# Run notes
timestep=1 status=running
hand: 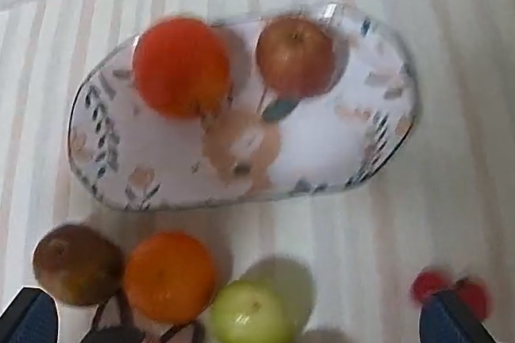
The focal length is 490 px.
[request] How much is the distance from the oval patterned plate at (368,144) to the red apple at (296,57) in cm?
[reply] About 8.3 cm apart.
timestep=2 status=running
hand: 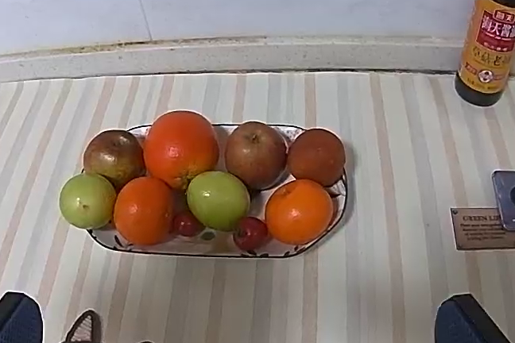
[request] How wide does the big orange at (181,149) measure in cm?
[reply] It measures about 7.6 cm.
